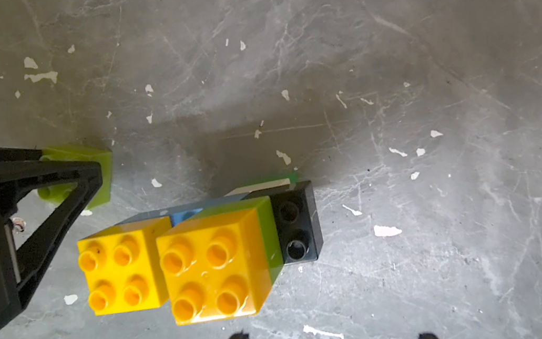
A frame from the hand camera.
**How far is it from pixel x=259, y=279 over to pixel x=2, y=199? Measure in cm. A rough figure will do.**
10

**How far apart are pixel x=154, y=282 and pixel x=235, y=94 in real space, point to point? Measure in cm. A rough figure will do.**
11

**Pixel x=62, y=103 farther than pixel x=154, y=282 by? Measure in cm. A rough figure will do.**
10

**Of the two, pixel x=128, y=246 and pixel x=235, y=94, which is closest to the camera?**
pixel x=128, y=246

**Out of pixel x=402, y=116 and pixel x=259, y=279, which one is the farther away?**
pixel x=402, y=116

